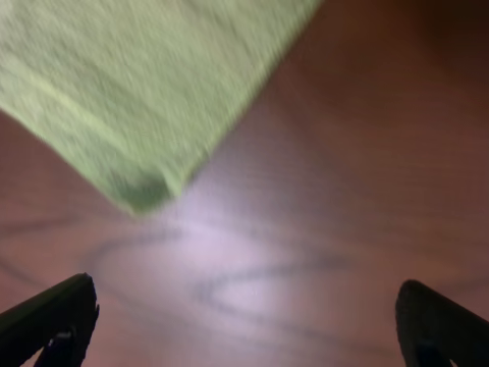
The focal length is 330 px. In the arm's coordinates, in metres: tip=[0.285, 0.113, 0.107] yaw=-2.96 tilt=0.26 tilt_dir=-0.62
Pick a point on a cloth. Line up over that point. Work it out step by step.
Cloth: at (127, 76)
Spot straight below the gripper: (279, 192)
Error right in the picture ≈ -0.099 m
Error up in the picture ≈ 0.072 m
Picture right, in the arm's axes = (cos(yaw), sin(yaw)) = (cos(-2.96), sin(-2.96)) = (-0.984, -0.181)
Picture up, in the arm's axes = (-sin(yaw), cos(yaw)) = (0.181, -0.984)
Move = error right × picture right + error up × picture up = -0.099 × (-0.984, -0.181) + 0.072 × (0.181, -0.984) = (0.110, -0.053) m
Goal = tip + move = (0.285, 0.113) + (0.110, -0.053) = (0.395, 0.060) m
Length of the move = √(0.110² + (-0.053)²) = 0.122 m
Lined up before the move (within 0.02 m)? 0.122 ≥ 0.02, so no
